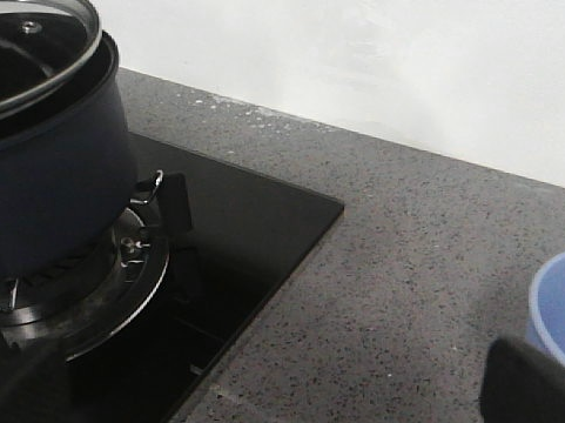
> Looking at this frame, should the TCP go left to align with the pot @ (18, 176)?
Yep
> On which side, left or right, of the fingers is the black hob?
left
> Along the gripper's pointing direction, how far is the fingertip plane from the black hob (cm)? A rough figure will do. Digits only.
17
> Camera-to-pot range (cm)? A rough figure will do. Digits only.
26
